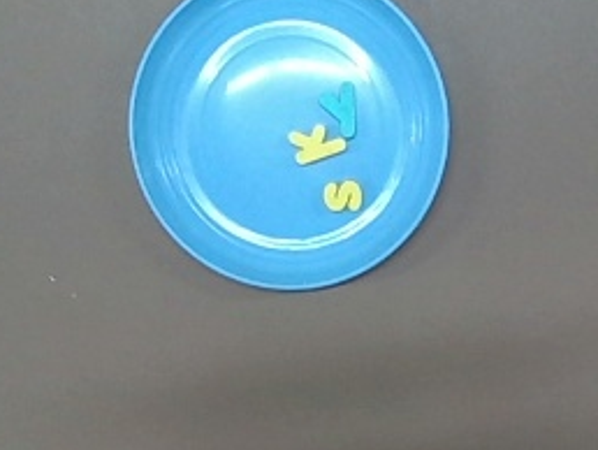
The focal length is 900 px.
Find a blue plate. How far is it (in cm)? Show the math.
Position in the image: (288, 96)
Edges: (130, 126), (448, 126)
Size in the image = 448 - 130 = 318 px
Actual size ≈ 19.6 cm
Depth = focal length * actual size / size in the image = 900 * 19.6 / 318 = 55.5 cm
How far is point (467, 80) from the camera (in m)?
0.57
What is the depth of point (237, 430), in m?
0.62
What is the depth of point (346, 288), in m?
0.60
